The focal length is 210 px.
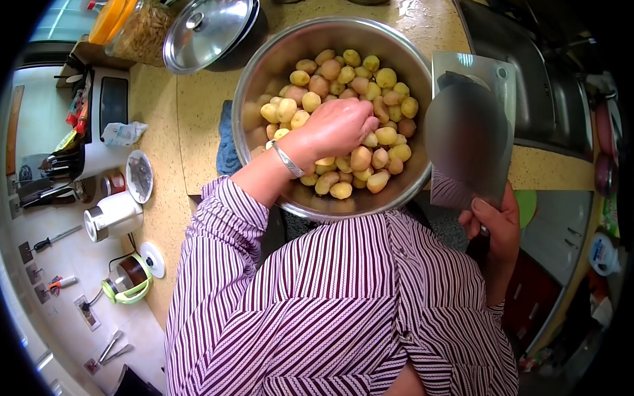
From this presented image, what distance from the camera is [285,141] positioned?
0.26 metres

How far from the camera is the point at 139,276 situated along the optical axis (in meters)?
0.57

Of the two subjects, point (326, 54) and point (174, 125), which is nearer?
point (326, 54)

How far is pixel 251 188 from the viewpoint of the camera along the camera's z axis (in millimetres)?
248

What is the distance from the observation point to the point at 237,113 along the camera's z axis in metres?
0.31

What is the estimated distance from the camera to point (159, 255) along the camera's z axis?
22.56 inches

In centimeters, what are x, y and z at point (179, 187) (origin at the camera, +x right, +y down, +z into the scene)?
(-38.0, -2.9, 49.5)

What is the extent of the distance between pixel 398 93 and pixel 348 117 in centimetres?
13.3

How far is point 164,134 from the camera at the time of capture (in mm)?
477

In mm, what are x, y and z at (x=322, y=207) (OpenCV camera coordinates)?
(10, 18, 388)

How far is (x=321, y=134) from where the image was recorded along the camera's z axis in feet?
0.84

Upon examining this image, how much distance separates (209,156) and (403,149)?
17.01 inches

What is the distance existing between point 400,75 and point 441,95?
8.9 cm

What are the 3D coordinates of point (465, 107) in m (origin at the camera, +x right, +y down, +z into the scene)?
(0.287, -0.172, 0.304)

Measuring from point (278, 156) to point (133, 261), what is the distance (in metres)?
0.87

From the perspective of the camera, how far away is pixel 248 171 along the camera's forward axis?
257 millimetres

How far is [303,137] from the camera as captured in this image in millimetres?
255

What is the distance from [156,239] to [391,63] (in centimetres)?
82.4

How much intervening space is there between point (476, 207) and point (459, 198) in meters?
0.07
